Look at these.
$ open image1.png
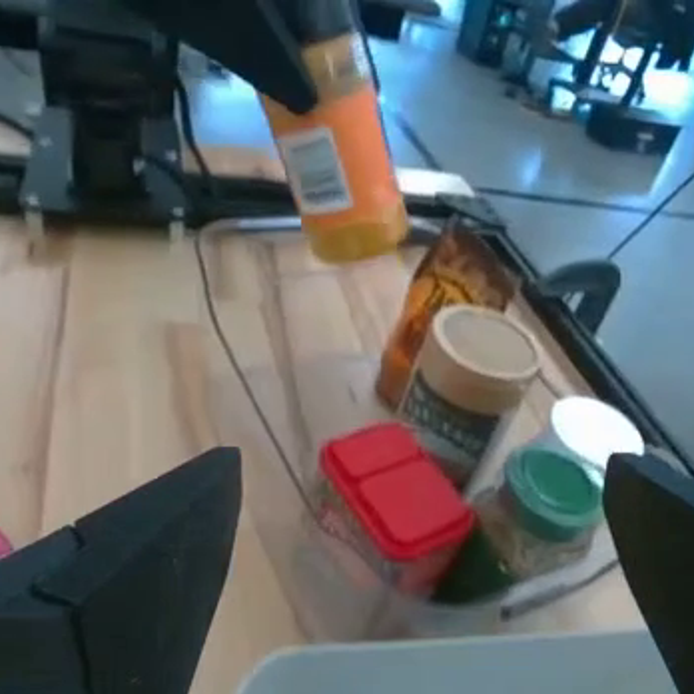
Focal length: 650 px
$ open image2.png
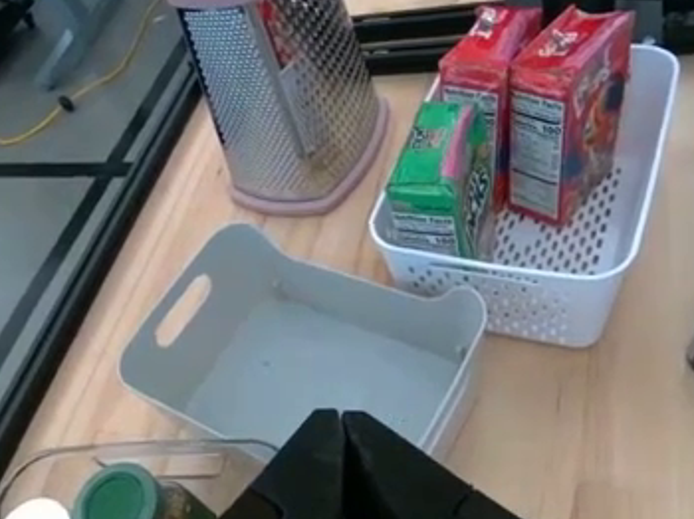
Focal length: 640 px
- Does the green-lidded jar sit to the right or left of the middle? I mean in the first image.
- right
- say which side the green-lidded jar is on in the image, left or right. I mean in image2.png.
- left
